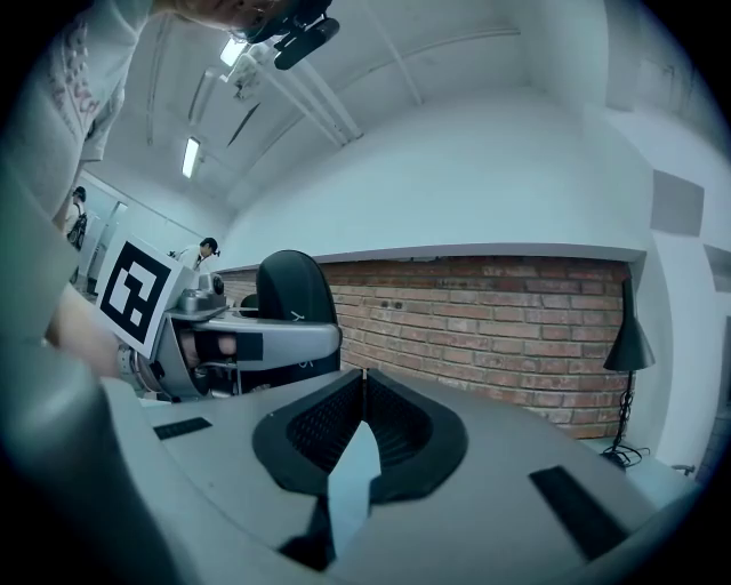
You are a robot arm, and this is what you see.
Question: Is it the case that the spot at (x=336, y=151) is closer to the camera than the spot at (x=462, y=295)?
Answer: no

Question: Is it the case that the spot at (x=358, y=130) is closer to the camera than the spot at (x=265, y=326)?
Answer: no

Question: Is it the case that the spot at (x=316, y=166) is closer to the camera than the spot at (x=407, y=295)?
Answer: no

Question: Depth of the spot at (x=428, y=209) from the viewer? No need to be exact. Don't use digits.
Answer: seventy-four centimetres

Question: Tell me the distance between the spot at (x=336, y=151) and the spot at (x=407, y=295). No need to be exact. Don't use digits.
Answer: one hundred seventy-seven centimetres

